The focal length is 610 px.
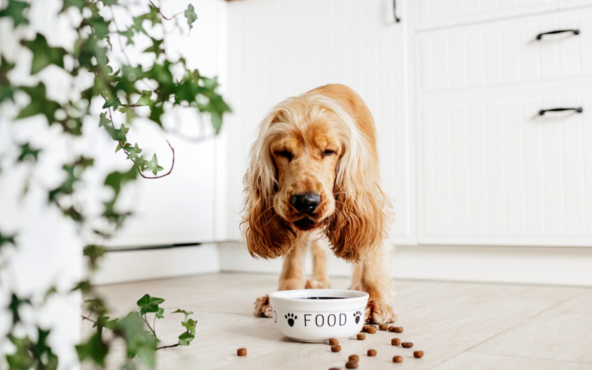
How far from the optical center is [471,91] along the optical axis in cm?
270

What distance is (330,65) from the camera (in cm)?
301

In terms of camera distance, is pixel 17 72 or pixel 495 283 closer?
pixel 17 72

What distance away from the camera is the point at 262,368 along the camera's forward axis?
1.14 m

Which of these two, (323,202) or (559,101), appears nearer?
(323,202)

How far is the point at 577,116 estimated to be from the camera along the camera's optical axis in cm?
249

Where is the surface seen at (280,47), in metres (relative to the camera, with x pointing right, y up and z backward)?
(-0.08, 0.71, -3.13)

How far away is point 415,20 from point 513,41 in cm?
45

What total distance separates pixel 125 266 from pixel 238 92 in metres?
1.11

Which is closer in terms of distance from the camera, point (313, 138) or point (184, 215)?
point (313, 138)

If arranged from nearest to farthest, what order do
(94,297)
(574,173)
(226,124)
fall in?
1. (94,297)
2. (574,173)
3. (226,124)

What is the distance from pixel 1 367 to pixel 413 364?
738 millimetres

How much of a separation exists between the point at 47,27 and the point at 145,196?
190cm

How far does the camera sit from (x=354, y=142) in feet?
5.75

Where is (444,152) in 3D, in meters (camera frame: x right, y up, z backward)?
(0.66, 0.15, -2.74)

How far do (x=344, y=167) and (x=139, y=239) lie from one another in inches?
49.9

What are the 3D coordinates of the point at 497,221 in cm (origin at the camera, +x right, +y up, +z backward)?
(86, -16, -262)

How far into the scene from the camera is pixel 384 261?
190cm

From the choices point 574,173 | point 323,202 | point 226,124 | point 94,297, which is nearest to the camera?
point 94,297

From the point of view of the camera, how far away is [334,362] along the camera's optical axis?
1.19 meters

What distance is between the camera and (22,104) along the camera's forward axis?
0.78 metres

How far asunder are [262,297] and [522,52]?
1.59 m

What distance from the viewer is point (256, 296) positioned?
7.38 ft
